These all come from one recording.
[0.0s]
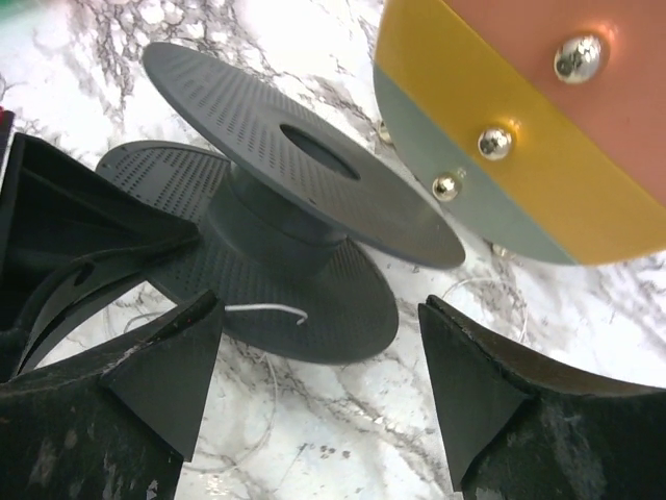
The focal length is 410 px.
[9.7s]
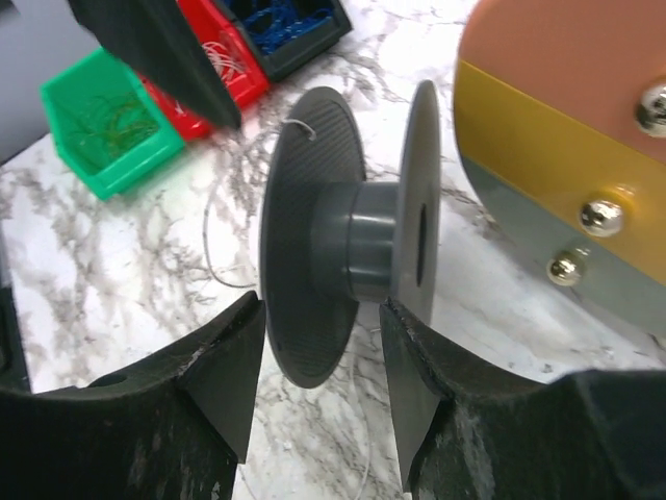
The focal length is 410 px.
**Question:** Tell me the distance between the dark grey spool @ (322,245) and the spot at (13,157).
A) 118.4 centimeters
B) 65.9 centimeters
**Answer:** B)

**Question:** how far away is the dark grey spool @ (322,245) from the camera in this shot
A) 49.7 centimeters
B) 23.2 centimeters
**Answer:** B)

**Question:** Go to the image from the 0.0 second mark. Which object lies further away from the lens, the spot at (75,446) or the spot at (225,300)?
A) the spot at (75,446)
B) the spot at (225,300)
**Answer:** B)

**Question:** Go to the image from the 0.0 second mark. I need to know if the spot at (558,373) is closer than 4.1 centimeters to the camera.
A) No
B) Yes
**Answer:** A)

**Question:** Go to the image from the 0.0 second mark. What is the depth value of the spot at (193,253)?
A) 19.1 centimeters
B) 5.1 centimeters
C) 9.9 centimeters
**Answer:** A)

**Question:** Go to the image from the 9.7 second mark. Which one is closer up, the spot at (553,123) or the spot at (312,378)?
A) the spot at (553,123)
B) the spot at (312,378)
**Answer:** A)

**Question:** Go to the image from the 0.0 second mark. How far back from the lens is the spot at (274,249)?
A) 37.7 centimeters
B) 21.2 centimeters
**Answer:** B)

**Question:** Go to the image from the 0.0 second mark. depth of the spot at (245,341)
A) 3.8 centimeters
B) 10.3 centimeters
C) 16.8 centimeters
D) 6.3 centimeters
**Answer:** C)

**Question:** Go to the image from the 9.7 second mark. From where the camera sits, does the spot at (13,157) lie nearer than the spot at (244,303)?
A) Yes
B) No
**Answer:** B)

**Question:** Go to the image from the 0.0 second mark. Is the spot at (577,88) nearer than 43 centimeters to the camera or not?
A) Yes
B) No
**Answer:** A)

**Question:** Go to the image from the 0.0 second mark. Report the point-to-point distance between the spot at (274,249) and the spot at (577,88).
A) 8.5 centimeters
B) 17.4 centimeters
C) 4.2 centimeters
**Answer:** B)

